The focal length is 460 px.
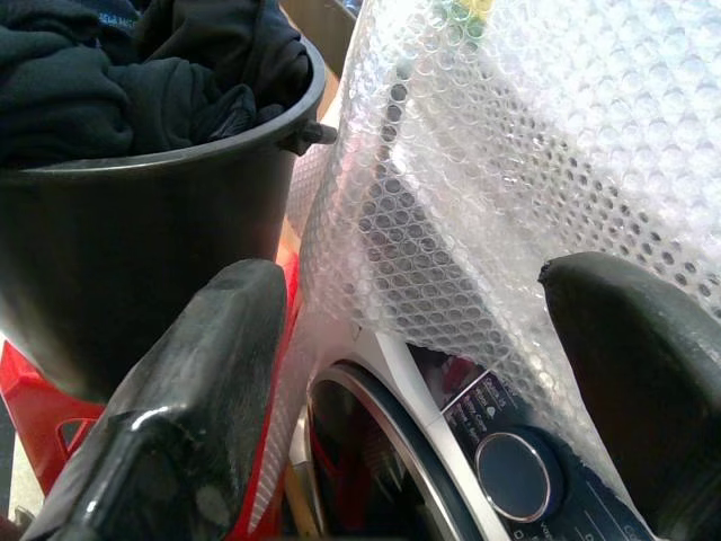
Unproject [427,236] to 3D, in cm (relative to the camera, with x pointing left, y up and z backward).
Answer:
(-3.5, 1.5, -24.0)

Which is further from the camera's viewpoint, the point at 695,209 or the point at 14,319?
the point at 14,319

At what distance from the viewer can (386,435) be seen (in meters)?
0.386

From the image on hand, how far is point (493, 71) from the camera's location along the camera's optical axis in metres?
0.189

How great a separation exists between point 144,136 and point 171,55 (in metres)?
0.088

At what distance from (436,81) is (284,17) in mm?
161

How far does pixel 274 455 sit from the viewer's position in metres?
0.593

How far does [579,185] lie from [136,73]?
22.5cm

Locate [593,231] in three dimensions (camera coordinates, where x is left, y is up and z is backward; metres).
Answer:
(-0.092, 0.013, -0.180)

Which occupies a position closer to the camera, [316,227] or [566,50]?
[566,50]

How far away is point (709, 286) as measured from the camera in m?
0.142

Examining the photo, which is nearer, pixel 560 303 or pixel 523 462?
pixel 560 303

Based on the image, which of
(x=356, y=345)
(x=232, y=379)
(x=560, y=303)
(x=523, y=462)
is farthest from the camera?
(x=356, y=345)

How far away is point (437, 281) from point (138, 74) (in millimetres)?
194

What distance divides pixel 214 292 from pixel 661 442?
72 mm

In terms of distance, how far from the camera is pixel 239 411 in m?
0.066

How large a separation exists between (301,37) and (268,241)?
0.150 metres

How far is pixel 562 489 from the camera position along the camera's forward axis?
0.779 feet

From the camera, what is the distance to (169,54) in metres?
0.294

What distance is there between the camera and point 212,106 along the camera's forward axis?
28.4 cm

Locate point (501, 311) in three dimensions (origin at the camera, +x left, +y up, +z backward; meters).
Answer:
(-0.071, -0.023, -0.228)

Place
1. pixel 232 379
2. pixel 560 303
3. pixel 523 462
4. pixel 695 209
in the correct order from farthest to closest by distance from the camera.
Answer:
pixel 523 462 > pixel 695 209 > pixel 560 303 > pixel 232 379

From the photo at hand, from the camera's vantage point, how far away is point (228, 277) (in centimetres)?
8.2
